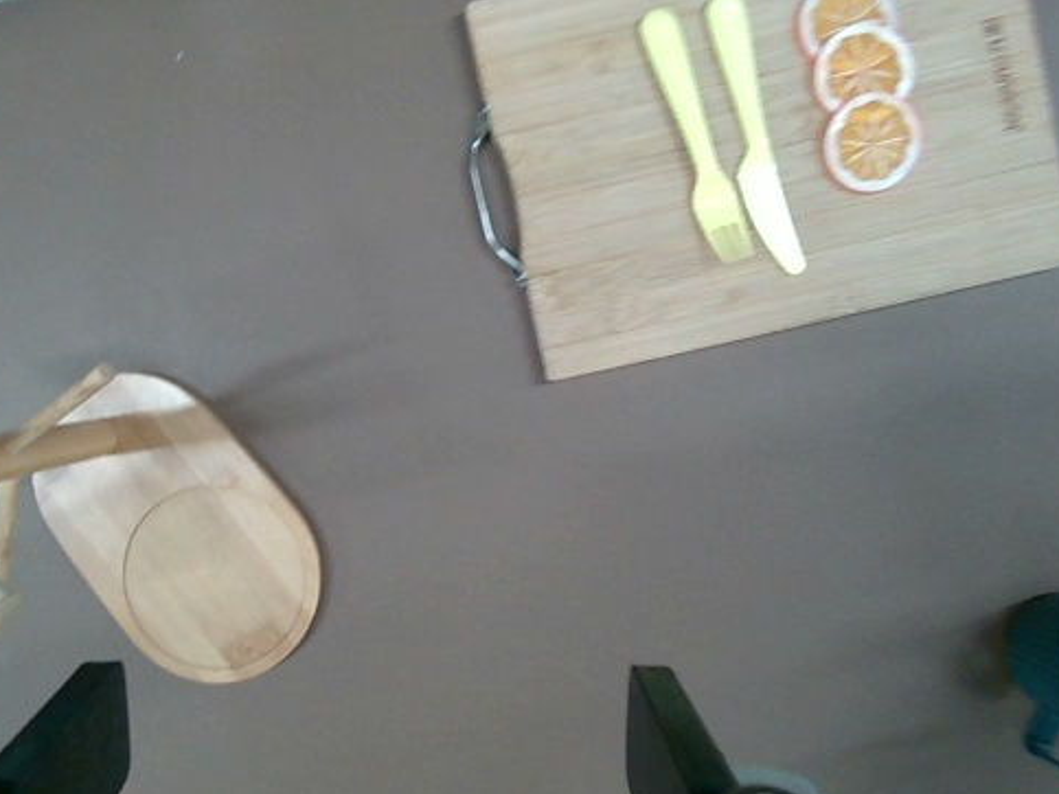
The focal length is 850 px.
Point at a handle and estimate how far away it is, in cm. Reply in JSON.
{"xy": [658, 27], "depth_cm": 50.8}
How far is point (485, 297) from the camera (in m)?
0.541
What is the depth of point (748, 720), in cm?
54.1
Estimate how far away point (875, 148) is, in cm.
50.6
